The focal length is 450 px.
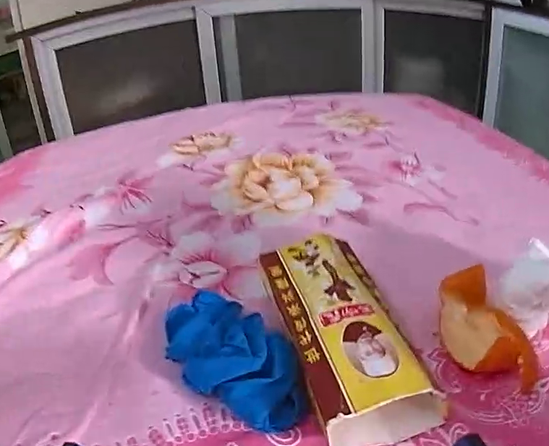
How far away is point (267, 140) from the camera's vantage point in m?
0.50

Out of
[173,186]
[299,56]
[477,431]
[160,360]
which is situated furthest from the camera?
[299,56]

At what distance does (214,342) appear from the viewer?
8.04 inches

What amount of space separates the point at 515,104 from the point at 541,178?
41.61 inches

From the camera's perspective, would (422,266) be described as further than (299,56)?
No

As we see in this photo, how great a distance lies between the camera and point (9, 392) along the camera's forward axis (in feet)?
0.66

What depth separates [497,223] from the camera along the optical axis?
0.35 m

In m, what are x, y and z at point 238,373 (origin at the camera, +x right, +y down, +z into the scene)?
(-0.016, 0.065, 0.184)

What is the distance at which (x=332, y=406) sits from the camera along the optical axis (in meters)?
0.15

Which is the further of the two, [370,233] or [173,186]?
[173,186]

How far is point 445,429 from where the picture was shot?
0.17 m

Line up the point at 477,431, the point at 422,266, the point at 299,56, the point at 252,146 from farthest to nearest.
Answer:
1. the point at 299,56
2. the point at 252,146
3. the point at 422,266
4. the point at 477,431

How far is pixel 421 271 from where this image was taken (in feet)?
0.94

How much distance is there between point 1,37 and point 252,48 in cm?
192.9

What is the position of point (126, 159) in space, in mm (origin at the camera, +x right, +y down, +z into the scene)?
(-163, -76, 479)

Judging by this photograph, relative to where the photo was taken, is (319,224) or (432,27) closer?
(319,224)

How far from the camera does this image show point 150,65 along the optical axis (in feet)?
3.56

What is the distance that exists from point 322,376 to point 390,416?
32mm

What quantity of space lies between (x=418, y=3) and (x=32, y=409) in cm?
140.0

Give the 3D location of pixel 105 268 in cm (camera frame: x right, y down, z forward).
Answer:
(-12.2, 2.9, 30.4)

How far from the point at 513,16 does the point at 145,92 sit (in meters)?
1.13

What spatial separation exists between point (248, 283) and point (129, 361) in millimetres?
91

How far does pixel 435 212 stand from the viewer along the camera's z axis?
0.36m
